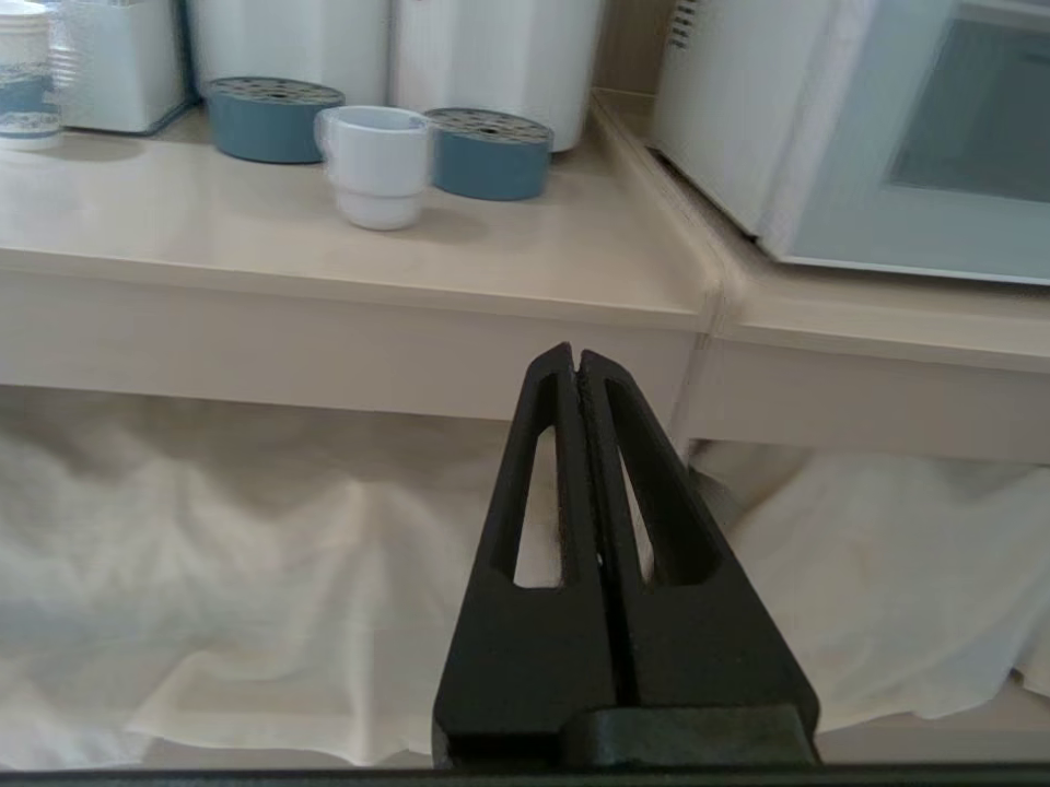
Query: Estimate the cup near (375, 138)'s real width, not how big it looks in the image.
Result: 7.3 centimetres, roughly.
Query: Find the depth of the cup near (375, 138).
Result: The camera is 48.6 centimetres from the cup near (375, 138).
